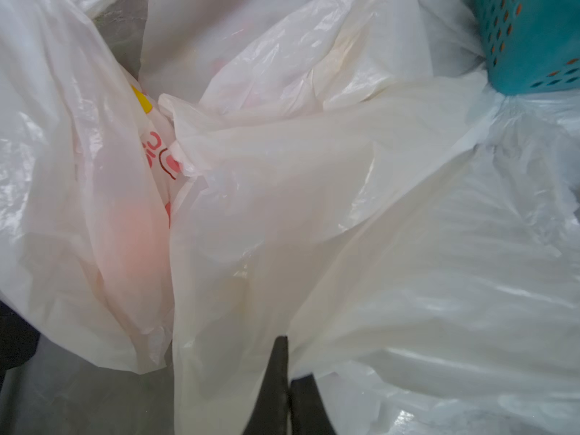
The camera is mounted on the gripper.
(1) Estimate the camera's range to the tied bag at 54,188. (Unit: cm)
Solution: 10.9 centimeters.
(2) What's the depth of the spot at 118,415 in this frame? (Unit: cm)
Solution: 21.4 centimeters.
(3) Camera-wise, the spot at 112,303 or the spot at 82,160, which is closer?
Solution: The spot at 82,160.
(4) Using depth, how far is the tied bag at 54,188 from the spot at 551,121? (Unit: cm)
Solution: 30.2 centimeters.
